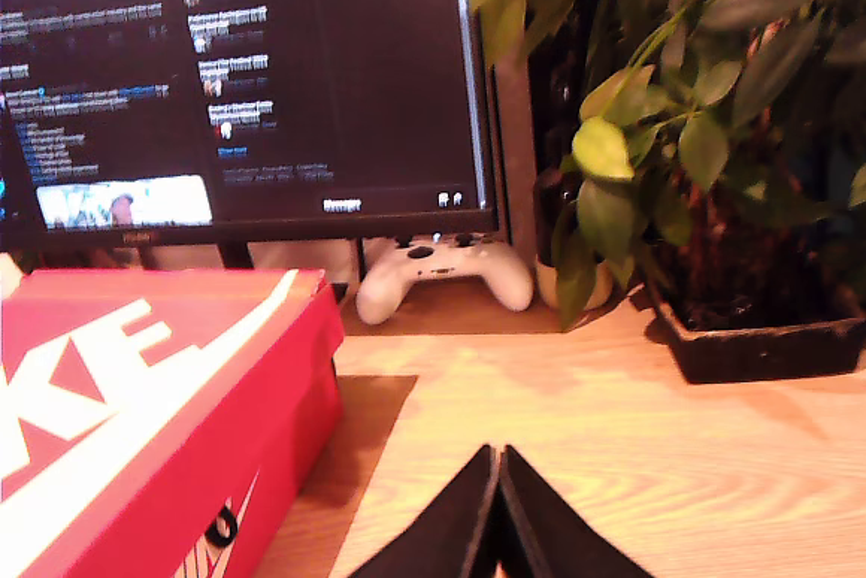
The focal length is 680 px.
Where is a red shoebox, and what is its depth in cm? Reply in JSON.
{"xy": [167, 399], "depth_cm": 32.2}
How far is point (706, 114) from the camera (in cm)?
38.6
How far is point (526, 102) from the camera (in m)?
0.534
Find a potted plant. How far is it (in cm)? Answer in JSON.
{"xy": [765, 139], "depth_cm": 39.7}
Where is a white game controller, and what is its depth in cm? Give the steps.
Pixel: (466, 254)
Opposite edges: (360, 285), (528, 269)
Size in pixels = √((528 − 360)² + (285 − 269)²) = 169 px
Real size ≈ 15.0 cm
Distance = focal length × real size ÷ size in pixels = 680 × 15.0 ÷ 169 = 60.4 cm
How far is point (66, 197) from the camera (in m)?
0.524
